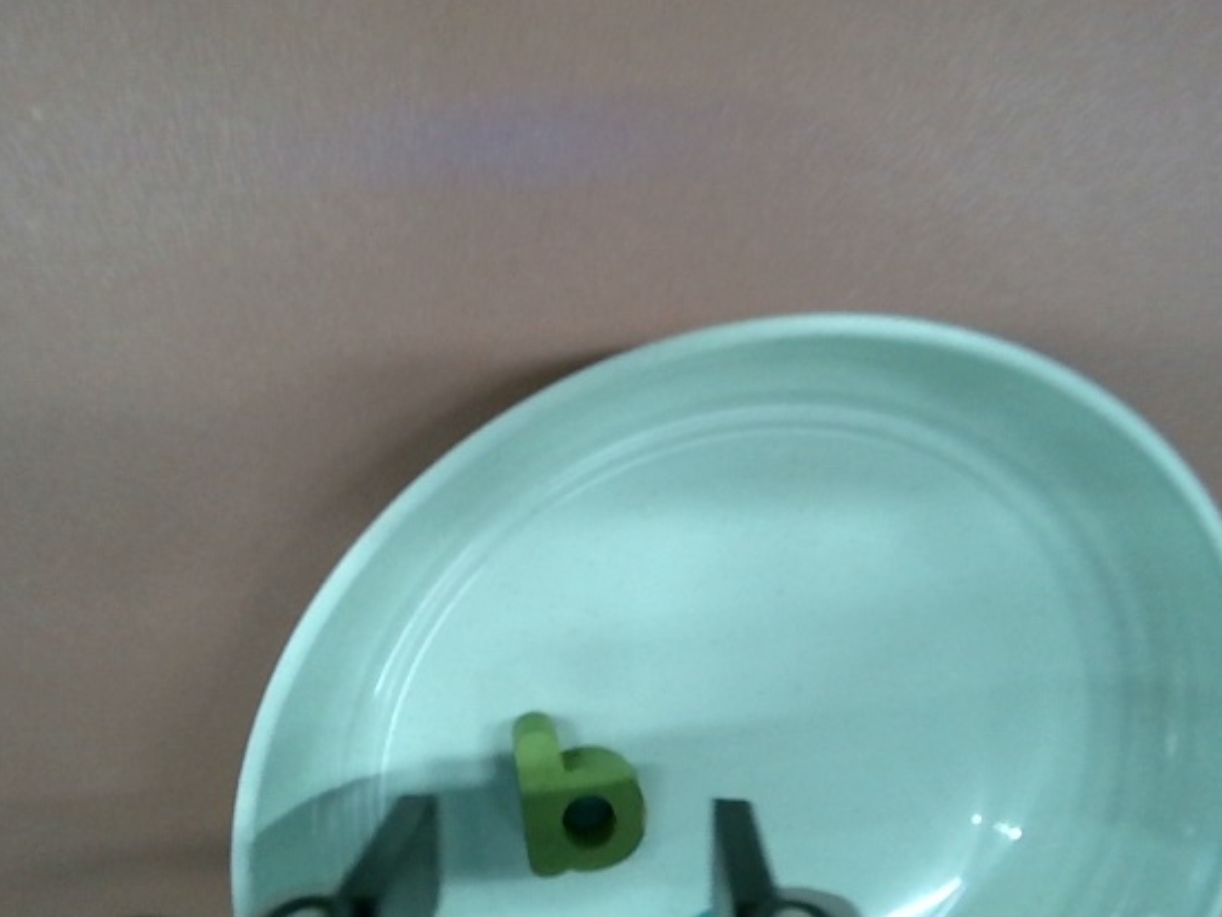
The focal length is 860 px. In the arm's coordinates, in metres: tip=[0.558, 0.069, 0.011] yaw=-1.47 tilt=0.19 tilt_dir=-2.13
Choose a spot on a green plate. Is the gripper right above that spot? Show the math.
Green plate: pixel (864, 575)
Where the gripper would land: (578, 846)
Offset right in the picture ≈ 0.059 m
Offset up in the picture ≈ 0.048 m
Picture right, in the arm's axes = (cos(yaw), sin(yaw)) = (cos(-1.47), sin(-1.47)) = (0.101, -0.995)
Picture up, in the arm's axes = (-sin(yaw), cos(yaw)) = (0.995, 0.101)
Move = offset right × picture right + offset up × picture up = 0.059 × (0.101, -0.995) + 0.048 × (0.995, 0.101) = (0.054, -0.054) m
Target = tip + move = (0.558, 0.069) + (0.054, -0.054) = (0.612, 0.015) m
Length of the move = √(0.054² + (-0.054)²) = 0.076 m
Lined up (within 0.02 m)? 0.076 ≥ 0.02, so no
